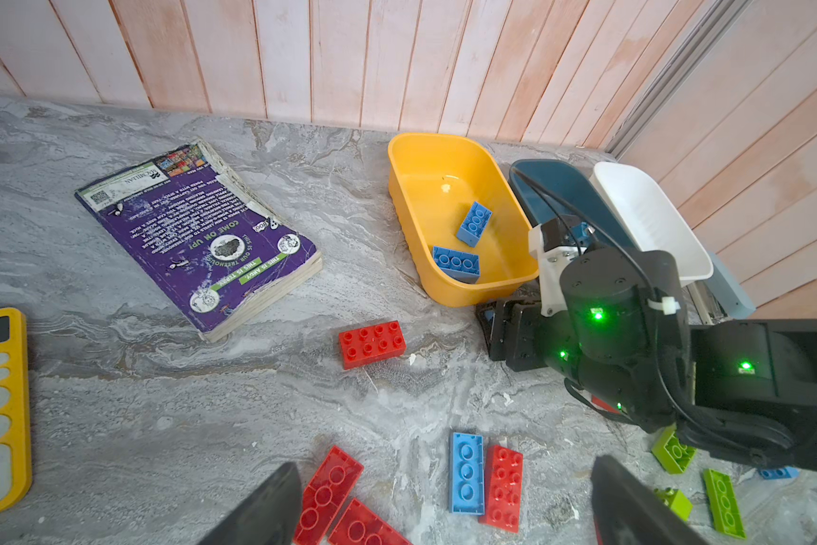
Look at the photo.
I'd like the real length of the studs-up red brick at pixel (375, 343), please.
approximately 0.063 m
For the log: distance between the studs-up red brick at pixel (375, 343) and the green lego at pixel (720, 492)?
approximately 0.444 m
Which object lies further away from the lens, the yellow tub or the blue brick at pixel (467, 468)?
the yellow tub
